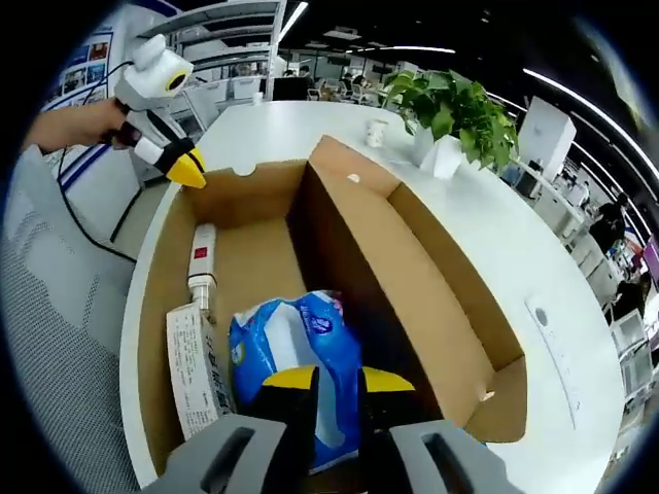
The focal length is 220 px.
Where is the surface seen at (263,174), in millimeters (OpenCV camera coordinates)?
(-87, -106, 226)

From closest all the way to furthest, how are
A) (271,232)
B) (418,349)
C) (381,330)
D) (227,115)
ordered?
(418,349)
(381,330)
(271,232)
(227,115)

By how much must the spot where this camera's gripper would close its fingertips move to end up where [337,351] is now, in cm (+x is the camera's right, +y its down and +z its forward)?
(-1.2, -0.1, 0.2)

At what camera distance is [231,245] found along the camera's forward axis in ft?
0.792

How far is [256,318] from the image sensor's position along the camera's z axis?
13.6 centimetres

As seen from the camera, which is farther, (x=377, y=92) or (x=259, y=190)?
(x=377, y=92)

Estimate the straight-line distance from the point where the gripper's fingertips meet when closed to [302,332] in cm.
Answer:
3.7

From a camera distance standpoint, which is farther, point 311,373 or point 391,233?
point 391,233

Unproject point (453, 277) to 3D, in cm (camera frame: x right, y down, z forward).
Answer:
(13.7, 1.4, 23.5)

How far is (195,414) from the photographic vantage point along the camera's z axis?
8.1cm

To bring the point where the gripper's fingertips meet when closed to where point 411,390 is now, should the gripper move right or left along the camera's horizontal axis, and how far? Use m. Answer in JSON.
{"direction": "right", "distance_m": 0.020}

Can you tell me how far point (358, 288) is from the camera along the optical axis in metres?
0.155

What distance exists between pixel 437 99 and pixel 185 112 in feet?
7.033

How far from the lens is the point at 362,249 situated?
15.1 cm

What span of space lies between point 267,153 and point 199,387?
490mm

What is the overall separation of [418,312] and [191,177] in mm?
246

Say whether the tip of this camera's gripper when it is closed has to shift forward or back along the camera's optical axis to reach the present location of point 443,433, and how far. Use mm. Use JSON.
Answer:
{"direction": "back", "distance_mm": 80}

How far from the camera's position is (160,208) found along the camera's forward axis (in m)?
0.277

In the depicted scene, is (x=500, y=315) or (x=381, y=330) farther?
(x=500, y=315)

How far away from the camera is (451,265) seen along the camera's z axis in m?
0.239

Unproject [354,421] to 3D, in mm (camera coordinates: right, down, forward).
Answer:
(9, 89, 101)

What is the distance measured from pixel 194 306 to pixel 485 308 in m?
0.274

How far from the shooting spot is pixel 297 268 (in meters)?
0.238

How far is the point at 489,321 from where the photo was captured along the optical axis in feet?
0.629

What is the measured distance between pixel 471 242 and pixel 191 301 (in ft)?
1.390

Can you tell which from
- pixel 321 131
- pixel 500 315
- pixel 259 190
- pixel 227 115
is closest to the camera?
pixel 500 315

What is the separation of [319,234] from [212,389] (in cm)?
16.7
